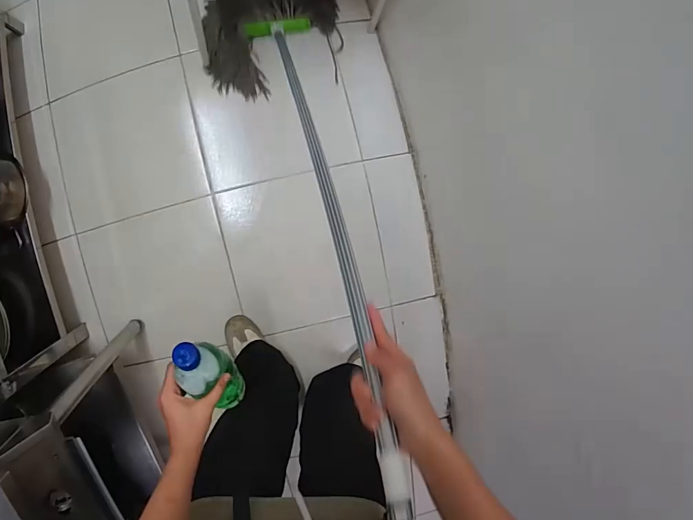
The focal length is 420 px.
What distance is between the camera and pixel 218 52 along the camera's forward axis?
0.957 meters

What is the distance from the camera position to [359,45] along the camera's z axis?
1.051 metres

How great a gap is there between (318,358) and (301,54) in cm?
81.8

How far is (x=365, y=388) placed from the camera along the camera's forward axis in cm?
41.8

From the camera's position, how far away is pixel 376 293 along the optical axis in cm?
115.7

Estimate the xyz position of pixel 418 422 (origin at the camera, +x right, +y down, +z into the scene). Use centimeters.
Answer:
(7.2, 15.1, 37.6)

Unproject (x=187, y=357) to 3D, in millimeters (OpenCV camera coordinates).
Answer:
(-178, 109, 442)

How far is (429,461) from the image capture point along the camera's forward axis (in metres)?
0.367

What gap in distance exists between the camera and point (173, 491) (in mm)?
409

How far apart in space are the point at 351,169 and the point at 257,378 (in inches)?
23.06

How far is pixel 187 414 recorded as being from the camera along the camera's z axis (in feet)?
1.578

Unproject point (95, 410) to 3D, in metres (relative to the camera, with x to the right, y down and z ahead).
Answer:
(-0.566, 0.340, 0.795)

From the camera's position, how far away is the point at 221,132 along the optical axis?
1.023 meters

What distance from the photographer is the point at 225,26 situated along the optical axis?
0.958 meters
